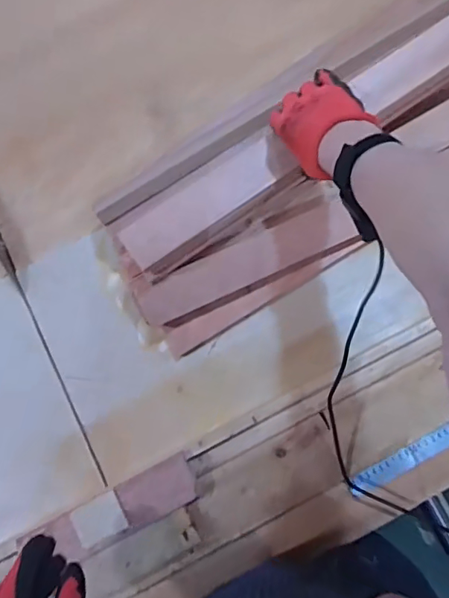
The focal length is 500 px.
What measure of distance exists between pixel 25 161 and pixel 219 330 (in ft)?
1.267

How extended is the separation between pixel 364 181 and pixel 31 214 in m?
0.504

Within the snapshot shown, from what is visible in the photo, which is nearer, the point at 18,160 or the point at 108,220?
the point at 108,220

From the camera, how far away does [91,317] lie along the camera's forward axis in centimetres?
72.9

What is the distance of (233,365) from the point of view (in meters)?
0.699

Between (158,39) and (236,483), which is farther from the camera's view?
(158,39)

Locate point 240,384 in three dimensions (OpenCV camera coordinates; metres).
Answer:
(0.022, 0.117, 0.698)

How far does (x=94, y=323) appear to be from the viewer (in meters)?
0.728

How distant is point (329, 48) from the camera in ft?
2.425

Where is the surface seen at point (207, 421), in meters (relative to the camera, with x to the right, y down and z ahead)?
(-0.023, 0.166, 0.691)

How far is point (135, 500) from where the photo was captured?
617 mm

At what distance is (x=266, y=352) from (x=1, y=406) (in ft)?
1.228

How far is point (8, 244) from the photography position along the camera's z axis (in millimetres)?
732

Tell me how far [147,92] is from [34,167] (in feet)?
0.683

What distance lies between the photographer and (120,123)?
2.497 feet

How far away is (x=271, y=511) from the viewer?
631 mm

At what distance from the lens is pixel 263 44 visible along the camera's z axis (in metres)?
0.768

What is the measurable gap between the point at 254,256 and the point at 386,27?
0.412 metres

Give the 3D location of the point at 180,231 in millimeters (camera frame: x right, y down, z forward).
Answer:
(-52, -81, 596)

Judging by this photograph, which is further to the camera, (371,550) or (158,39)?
(158,39)
